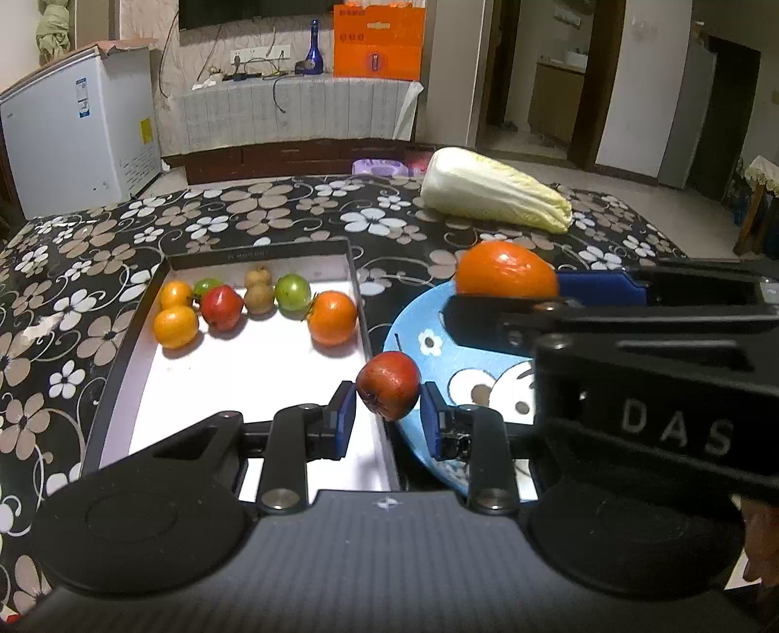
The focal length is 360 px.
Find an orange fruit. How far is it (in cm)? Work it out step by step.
Location: (331, 317)
Edges: (322, 344), (342, 292)
Size in the image = sqrt((342 - 322)^2 + (344 - 292)^2) = 56 px
True size: about 4.0 cm
Distance = focal length * true size / size in the image = 360 * 4.0 / 56 = 25.7 cm
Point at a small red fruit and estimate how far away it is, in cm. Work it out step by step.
Location: (388, 383)
Edges: (373, 412), (406, 355)
Size in the image = sqrt((406 - 373)^2 + (412 - 355)^2) = 66 px
True size: about 2.9 cm
Distance = focal length * true size / size in the image = 360 * 2.9 / 66 = 15.8 cm
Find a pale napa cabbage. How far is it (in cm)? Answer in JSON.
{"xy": [463, 183], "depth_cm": 41.4}
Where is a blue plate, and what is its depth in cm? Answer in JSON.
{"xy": [496, 381], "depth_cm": 25.3}
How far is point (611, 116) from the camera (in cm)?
204.0
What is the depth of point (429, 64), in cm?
175.3
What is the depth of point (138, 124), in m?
1.43
